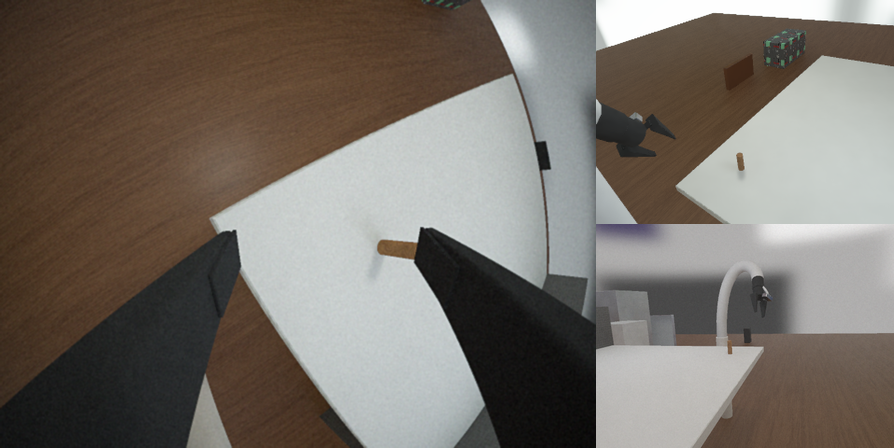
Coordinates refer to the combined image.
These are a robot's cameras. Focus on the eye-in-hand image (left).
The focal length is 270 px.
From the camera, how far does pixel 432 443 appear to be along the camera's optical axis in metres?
0.531

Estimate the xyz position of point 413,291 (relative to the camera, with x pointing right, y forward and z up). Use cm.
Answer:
(19.7, 41.5, -11.5)

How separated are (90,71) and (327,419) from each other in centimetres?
175.7

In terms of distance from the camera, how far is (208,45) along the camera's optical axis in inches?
32.09

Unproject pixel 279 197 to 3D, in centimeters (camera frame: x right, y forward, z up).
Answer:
(-2.2, 30.0, 3.0)

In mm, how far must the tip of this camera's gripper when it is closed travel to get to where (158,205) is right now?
818

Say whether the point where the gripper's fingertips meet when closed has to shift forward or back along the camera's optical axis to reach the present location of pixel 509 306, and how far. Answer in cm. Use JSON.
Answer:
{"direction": "back", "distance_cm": 5.7}

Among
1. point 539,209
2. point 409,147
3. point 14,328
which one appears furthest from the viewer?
point 539,209

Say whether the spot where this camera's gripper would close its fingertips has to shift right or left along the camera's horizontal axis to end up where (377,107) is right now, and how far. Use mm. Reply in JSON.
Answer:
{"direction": "right", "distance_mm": 380}

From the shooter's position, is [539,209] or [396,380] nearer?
[396,380]

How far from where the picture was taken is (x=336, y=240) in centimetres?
33.7

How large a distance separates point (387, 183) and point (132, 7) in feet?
3.741

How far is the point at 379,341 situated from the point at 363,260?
0.145m

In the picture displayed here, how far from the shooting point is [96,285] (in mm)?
677

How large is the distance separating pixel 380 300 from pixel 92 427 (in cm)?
39.7

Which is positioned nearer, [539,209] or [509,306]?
[509,306]

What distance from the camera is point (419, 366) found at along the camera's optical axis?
44.2cm

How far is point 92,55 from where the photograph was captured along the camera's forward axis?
2.024 feet

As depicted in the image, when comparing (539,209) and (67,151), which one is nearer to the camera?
(67,151)

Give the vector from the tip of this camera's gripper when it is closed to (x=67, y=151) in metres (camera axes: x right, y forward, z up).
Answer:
(-0.764, 0.514, 0.244)

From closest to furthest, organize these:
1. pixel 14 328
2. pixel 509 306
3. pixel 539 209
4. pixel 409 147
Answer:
pixel 509 306, pixel 409 147, pixel 14 328, pixel 539 209

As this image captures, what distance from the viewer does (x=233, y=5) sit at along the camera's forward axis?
84.5cm

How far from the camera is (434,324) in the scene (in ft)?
1.486

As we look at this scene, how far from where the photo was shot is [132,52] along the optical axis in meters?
0.689

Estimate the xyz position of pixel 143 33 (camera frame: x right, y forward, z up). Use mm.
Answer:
(-577, 695, 708)

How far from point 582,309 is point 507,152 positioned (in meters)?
0.959

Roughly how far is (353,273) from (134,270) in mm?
721
